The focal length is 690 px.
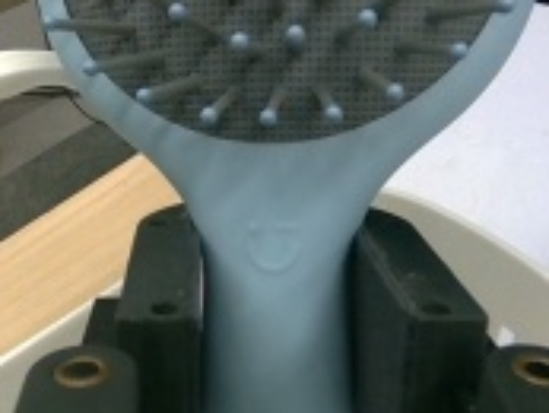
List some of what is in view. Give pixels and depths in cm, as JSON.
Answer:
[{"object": "handle", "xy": [271, 357], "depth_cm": 9.3}]

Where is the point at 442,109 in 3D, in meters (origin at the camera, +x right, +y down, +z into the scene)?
(0.021, -0.012, 0.091)

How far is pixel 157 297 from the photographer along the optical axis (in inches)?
3.16

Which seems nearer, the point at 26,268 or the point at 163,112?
the point at 163,112

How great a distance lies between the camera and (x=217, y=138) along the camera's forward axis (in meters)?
0.090

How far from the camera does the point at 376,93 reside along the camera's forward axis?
0.089 meters

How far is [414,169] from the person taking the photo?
1.124 feet

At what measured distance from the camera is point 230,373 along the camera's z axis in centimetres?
9.4

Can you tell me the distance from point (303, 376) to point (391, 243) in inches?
0.86

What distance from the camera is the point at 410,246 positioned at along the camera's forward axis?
0.094m

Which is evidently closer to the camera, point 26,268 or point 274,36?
point 274,36

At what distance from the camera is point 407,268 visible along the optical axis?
8.8 centimetres

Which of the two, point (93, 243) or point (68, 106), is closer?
point (93, 243)

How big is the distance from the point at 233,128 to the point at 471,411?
44 mm

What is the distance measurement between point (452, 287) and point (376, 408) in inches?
0.72

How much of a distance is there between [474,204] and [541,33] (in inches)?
7.07

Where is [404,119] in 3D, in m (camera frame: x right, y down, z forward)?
(0.016, -0.011, 0.090)

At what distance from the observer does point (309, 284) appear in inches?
3.68
